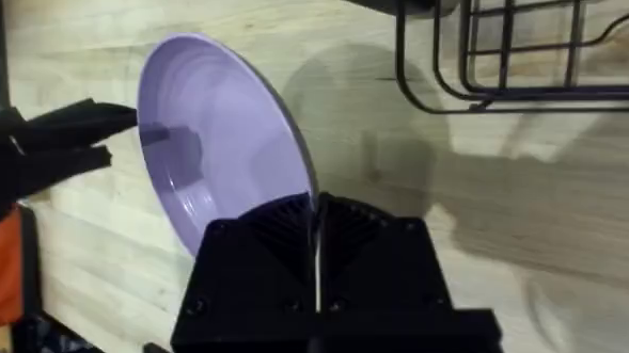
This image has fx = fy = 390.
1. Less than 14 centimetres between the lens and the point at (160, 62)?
no
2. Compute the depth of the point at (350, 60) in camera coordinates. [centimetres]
34.9
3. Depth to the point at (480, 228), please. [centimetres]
30.7
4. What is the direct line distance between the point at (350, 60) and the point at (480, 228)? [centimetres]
18.0
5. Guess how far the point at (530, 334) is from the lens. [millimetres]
297
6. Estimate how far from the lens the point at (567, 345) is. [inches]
11.2
